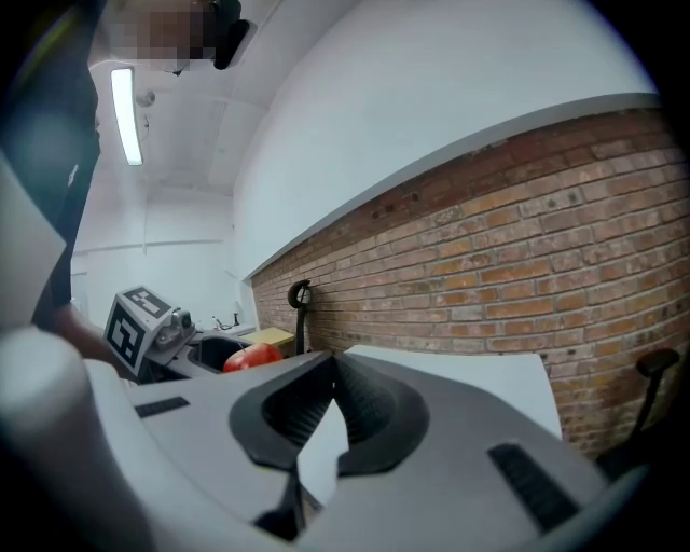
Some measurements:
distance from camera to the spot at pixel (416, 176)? 53.9 centimeters
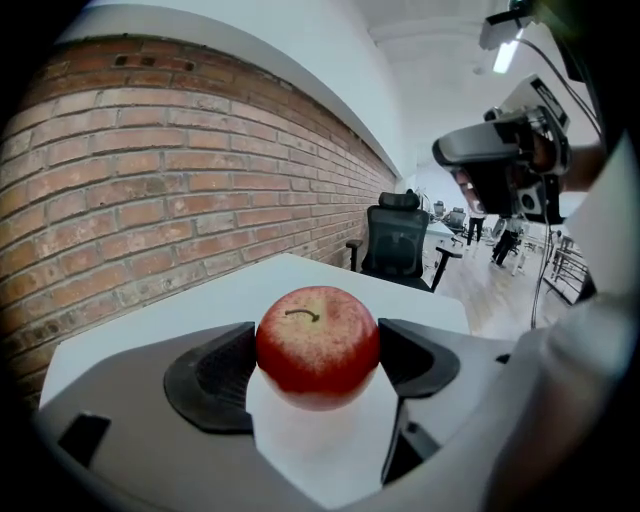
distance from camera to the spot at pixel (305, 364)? 5.7 centimeters
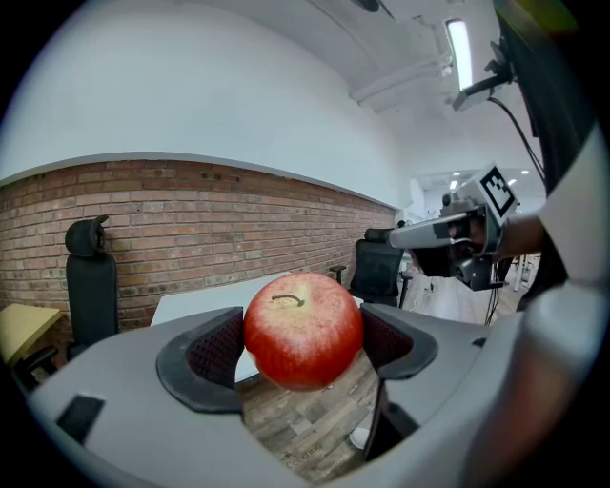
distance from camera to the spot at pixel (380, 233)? 146.7 centimeters
